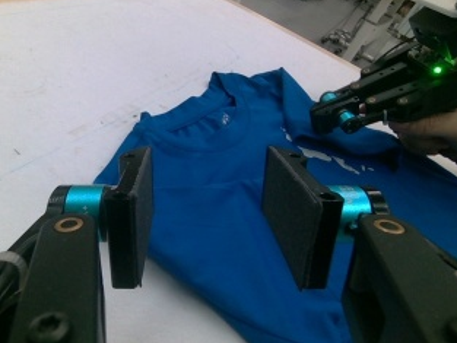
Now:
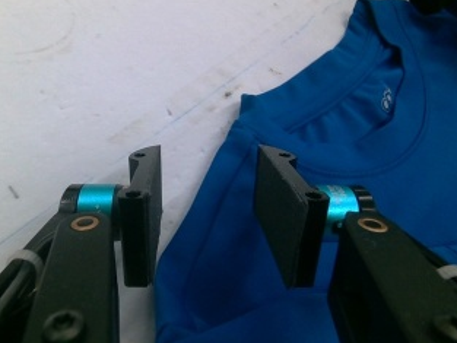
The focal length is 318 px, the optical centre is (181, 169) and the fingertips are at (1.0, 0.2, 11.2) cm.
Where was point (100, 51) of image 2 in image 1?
[61, 94]
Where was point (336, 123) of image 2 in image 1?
[195, 129]
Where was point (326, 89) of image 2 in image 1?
[191, 114]
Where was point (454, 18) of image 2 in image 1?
[269, 83]
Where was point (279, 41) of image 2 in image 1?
[166, 93]
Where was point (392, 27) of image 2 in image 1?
[231, 87]
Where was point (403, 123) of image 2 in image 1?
[234, 130]
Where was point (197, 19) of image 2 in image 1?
[119, 80]
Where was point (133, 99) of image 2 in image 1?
[81, 116]
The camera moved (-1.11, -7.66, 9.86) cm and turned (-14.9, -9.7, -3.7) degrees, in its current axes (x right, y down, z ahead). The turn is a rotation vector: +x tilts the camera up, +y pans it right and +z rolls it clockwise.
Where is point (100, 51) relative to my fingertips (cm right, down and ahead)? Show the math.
Same point in image 1: (61, 94)
Lens distortion: small
With the camera's turn undone = (61, 94) rotated by (14.9, 9.7, 3.7) degrees = (119, -2)
Disparity in y = -2 − 51 = -53 px
Pixels from centre = -2 − 169 = -171 px
Depth = (focal length × move down − pixels from centre × move ahead) ÷ disparity = (318 × (-7.66) − (-171) × 9.86) ÷ (-53) = (-2435.88 − (-1686.06)) ÷ (-53) = -749.82 ÷ (-53) = 14.1 cm
Right of the camera = (x − centre x) × depth ÷ focal length = (100 − 181) × 14.1 ÷ 318 = -3.6 cm
Down from the camera = (y − centre y) × depth ÷ focal length = (51 − 169) × 14.1 ÷ 318 = -5.2 cm
Offset = (right, down, depth) − fingertips = (-3.6, -5.2, 14.1) − (1.0, 0.2, 11.2) = (-4.6, -5.4, 2.9) cm
Would the fingertips close on that exact spot? no
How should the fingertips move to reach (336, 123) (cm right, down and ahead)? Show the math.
Same point in image 1: (195, 129)
Lens distortion: small
With the camera's turn undone = (195, 129) rotated by (14.9, 9.7, 3.7) degrees = (259, 41)
Disparity in y = 41 − 123 = -82 px
Pixels from centre = 41 − 169 = -128 px
Depth = (focal length × move down − pixels from centre × move ahead) ÷ disparity = (318 × (-7.66) − (-128) × 9.86) ÷ (-82) = (-2435.88 − (-1262.08)) ÷ (-82) = -1173.8 ÷ (-82) = 14.3 cm
Right of the camera = (x − centre x) × depth ÷ focal length = (336 − 181) × 14.3 ÷ 318 = 7.0 cm
Down from the camera = (y − centre y) × depth ÷ focal length = (123 − 169) × 14.3 ÷ 318 = -2.1 cm
Offset = (right, down, depth) − fingertips = (7.0, -2.1, 14.3) − (1.0, 0.2, 11.2) = (6.0, -2.3, 3.1) cm
Would the fingertips close on that exact spot? no
